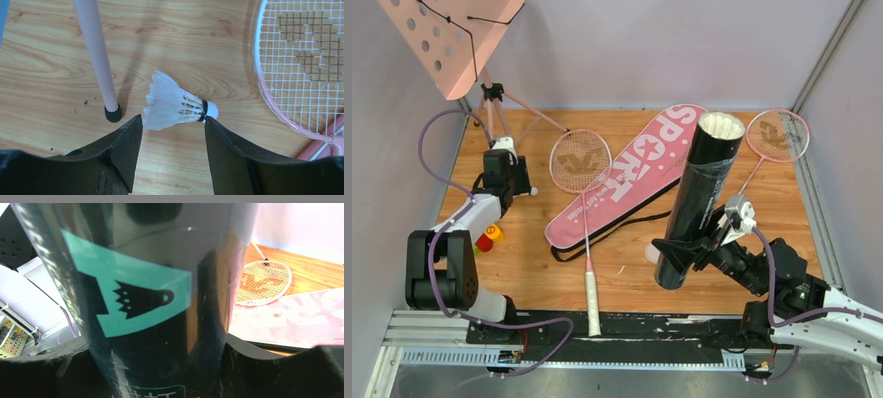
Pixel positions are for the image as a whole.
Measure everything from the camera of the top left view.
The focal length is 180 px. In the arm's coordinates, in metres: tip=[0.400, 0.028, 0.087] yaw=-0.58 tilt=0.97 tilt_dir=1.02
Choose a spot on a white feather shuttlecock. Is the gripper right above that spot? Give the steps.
White feather shuttlecock: at (174, 103)
Spot straight below the gripper: (175, 118)
Error right in the picture ≈ -0.001 m
Error up in the picture ≈ 0.016 m
Picture right, in the arm's axes = (cos(yaw), sin(yaw)) = (cos(-0.58), sin(-0.58)) = (0.836, -0.548)
Picture up, in the arm's axes = (-sin(yaw), cos(yaw)) = (0.548, 0.836)
Move = error right × picture right + error up × picture up = -0.001 × (0.836, -0.548) + 0.016 × (0.548, 0.836) = (0.008, 0.014) m
Goal = tip + move = (0.400, 0.028) + (0.008, 0.014) = (0.408, 0.042) m
Distance to move = √(0.008² + 0.014²) = 0.016 m
Lined up (within 0.02 m)? 0.016 < 0.02, so yes
